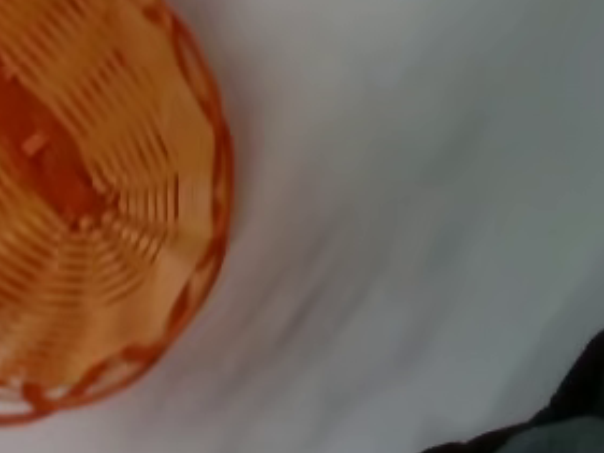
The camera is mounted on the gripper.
Guess how far the point at x=572, y=230 is from the lens.
Options: 0.301 meters | 0.144 meters
0.301 meters
Could you estimate how far the point at x=413, y=181 is from the camera?
Options: 0.542 meters | 0.308 meters
0.308 meters
Give the depth of the point at x=205, y=378 relative to the camera.
Options: 0.322 meters | 0.148 meters
0.322 meters
So how far away from us is the point at x=355, y=316 in this picture?
Options: 0.179 meters | 0.549 meters | 0.313 meters | 0.102 meters
0.313 meters
